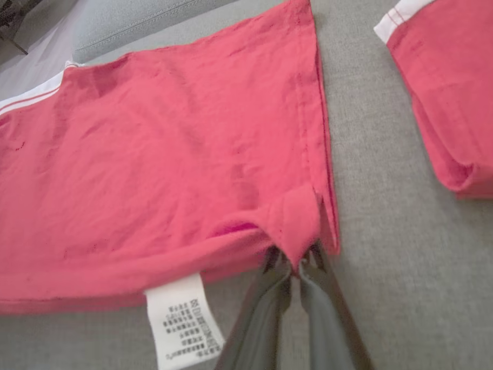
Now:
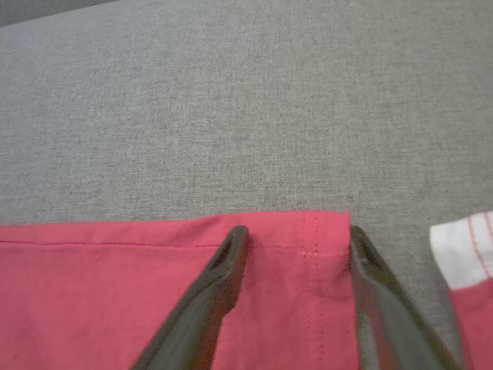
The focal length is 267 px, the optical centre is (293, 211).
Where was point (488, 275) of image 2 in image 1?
[397, 25]
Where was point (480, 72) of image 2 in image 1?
out of view
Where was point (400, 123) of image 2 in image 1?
[366, 7]
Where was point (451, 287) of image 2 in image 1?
[385, 42]
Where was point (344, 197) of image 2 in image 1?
[336, 40]
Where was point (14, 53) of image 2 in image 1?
[158, 37]
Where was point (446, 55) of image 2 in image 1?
out of view
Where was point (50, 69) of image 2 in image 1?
[179, 37]
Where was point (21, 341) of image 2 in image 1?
[179, 126]
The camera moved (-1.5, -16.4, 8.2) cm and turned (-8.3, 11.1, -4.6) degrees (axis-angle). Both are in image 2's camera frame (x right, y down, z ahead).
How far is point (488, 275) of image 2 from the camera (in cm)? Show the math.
Same point in image 1: (397, 25)
Lens distortion: small
With the camera's turn undone = (397, 25) rotated by (8.3, -11.1, 4.6) degrees = (366, -17)
Parallax in y = -17 − 275 = -292 px
Pixels from centre = -17 − 211 = -228 px
Depth = (focal length × move down − pixels from centre × move ahead) / parallax = (267 × (-16.4) − (-228) × 8.2) / (-292) = (-4378.8 − (-1869.6)) / (-292) = -2509.2 / (-292) = 8.6 cm
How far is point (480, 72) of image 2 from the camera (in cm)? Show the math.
Same point in image 1: out of view, so can't triangulate
Estimated depth ≈ 13.8 cm
